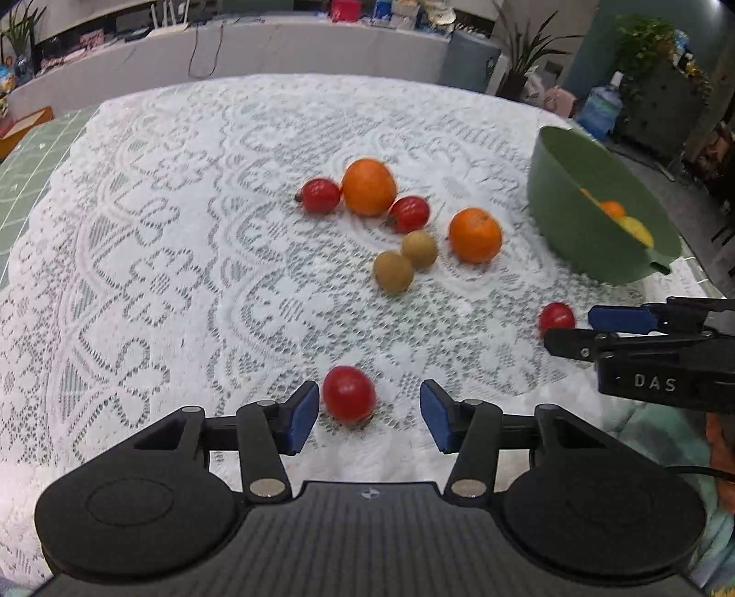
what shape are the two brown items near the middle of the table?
roughly round
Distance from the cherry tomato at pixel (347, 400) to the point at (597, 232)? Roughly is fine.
24 cm
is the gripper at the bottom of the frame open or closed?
open
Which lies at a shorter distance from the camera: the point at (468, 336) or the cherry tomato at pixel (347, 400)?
the cherry tomato at pixel (347, 400)
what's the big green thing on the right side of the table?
a green bowl
